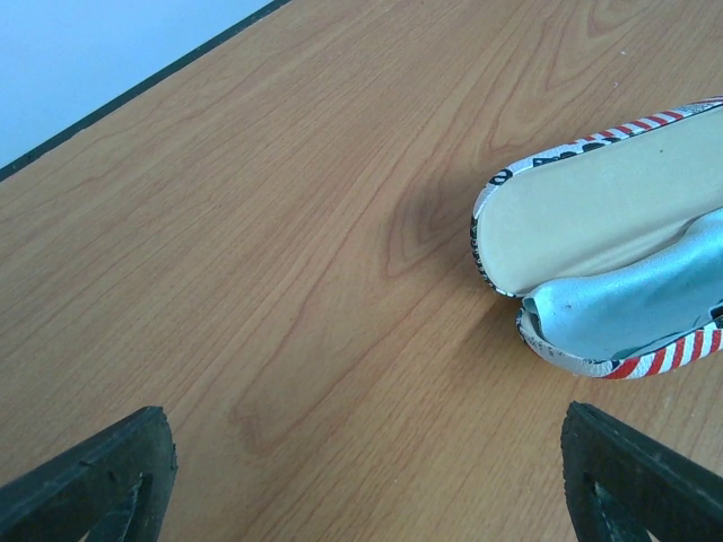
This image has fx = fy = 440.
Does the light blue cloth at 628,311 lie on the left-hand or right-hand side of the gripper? right
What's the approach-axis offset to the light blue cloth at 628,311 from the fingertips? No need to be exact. about 9 cm
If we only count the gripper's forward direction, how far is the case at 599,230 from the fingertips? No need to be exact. about 12 cm
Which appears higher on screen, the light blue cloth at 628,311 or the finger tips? the light blue cloth at 628,311
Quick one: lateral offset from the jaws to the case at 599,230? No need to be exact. right 11 cm
